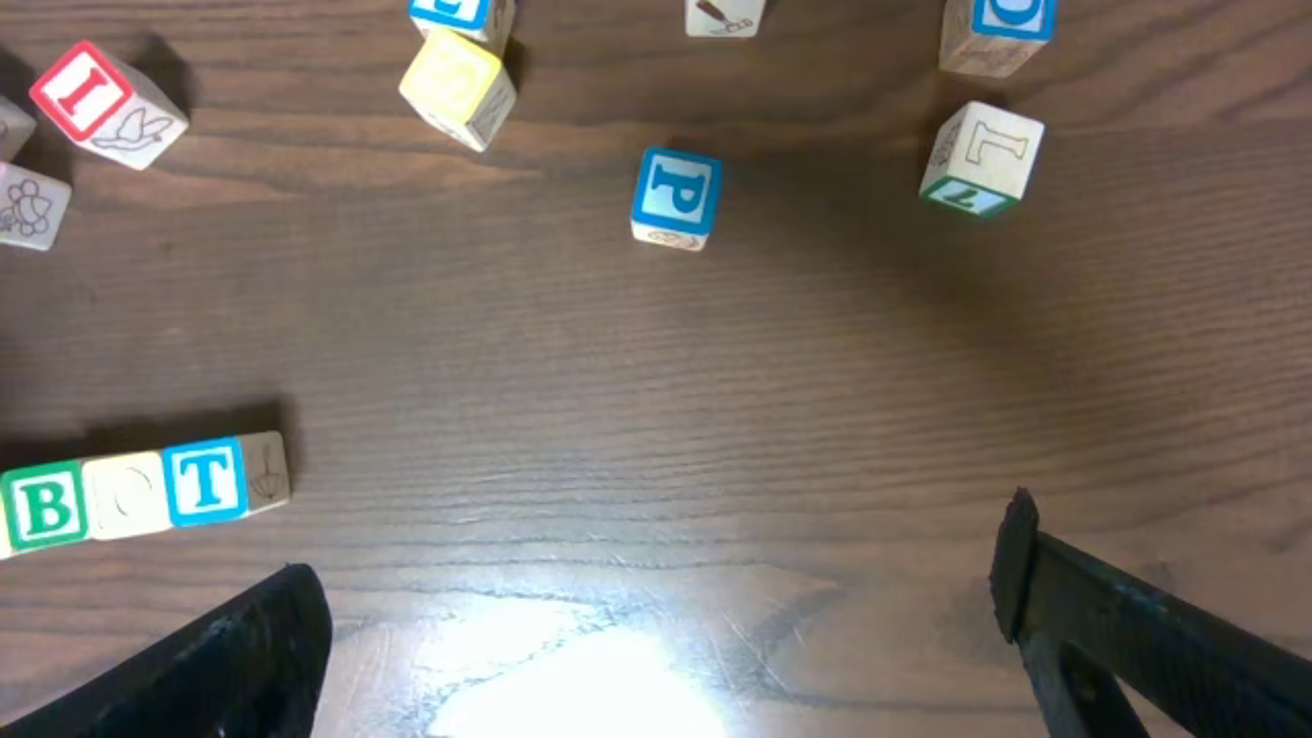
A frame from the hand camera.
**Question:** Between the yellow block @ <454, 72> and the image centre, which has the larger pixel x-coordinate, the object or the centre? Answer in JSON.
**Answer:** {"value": "the centre"}

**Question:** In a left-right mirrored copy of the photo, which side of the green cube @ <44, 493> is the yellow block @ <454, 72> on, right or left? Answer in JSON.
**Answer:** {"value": "left"}

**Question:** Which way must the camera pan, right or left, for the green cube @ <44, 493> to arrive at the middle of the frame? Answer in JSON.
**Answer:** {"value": "left"}

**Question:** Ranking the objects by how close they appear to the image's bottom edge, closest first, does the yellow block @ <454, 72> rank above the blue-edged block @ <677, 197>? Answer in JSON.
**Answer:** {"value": "no"}

